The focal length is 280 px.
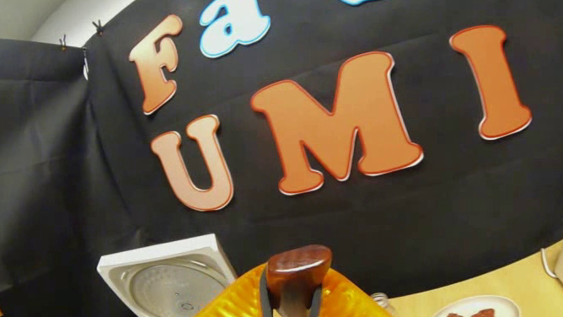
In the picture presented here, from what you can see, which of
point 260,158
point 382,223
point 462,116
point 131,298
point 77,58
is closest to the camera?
point 131,298

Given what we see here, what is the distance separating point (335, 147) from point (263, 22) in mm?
431

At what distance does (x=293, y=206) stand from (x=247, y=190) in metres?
0.141

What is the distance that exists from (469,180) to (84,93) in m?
1.456

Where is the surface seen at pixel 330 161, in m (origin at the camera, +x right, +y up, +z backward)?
(0.119, -0.009, -0.647)

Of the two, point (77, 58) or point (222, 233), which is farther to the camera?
point (77, 58)

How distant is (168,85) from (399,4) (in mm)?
737

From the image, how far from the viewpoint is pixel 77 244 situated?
2.330 feet

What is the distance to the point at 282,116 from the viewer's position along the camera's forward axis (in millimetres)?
672

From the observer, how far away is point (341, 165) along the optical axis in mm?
639

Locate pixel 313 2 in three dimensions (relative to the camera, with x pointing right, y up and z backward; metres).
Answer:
(0.082, 0.460, -0.600)

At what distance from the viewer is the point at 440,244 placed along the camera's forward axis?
1.910ft

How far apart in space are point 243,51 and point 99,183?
792mm

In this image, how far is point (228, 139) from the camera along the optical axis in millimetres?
745

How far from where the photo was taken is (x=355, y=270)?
0.673 m

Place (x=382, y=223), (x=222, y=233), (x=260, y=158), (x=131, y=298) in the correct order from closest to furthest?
(x=131, y=298) → (x=382, y=223) → (x=260, y=158) → (x=222, y=233)

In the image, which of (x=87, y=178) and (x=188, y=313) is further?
(x=87, y=178)

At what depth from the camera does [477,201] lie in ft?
1.759

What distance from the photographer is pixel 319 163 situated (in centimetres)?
66.1

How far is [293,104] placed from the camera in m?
0.656

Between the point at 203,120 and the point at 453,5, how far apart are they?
2.568 ft

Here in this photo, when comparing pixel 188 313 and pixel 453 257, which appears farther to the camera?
pixel 453 257

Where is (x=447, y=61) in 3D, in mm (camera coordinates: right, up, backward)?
(389, 254, -513)
